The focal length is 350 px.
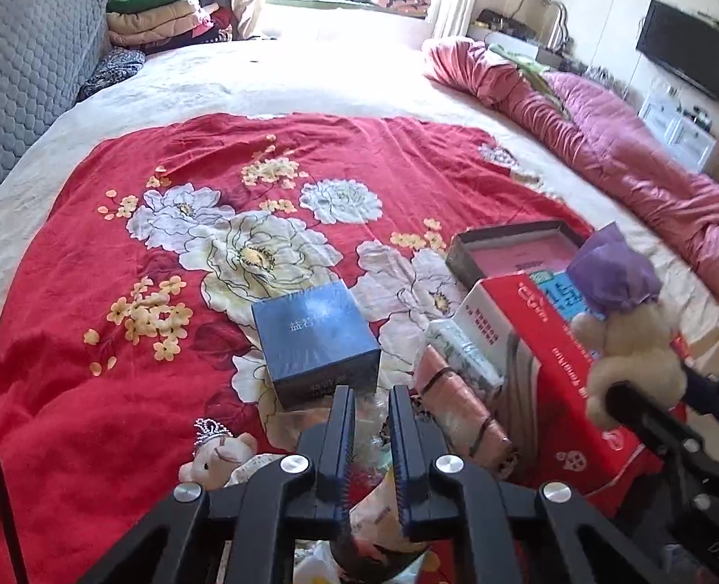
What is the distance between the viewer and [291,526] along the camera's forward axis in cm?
6.5

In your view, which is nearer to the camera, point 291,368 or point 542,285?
point 291,368

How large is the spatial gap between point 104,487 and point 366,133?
0.650 meters

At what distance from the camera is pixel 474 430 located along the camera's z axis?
0.204m

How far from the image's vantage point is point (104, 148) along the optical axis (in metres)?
0.436

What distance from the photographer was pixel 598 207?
24.13 inches

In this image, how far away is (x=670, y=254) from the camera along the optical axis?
0.554 metres

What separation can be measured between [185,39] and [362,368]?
6.025ft

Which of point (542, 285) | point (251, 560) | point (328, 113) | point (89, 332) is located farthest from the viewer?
point (328, 113)

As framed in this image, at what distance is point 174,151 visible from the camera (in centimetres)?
47.8

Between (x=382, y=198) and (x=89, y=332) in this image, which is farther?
(x=382, y=198)

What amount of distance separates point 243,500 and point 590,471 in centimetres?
21.3

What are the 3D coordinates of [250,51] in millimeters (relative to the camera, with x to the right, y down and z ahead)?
(-452, -987, 1136)

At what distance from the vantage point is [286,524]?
0.210 feet

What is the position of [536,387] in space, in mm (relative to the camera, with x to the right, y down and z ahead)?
(118, 63, 207)

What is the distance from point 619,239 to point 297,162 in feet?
1.510

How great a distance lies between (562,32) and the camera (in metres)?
1.976
